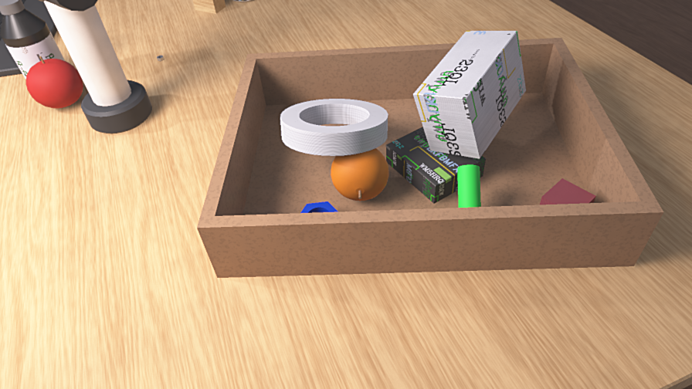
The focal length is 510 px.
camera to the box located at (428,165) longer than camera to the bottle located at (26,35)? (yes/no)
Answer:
no
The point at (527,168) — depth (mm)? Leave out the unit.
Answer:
581
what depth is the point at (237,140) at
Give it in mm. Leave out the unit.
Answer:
547
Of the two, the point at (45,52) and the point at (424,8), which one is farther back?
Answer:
point at (424,8)
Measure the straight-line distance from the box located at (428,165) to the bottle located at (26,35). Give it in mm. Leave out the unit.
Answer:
580
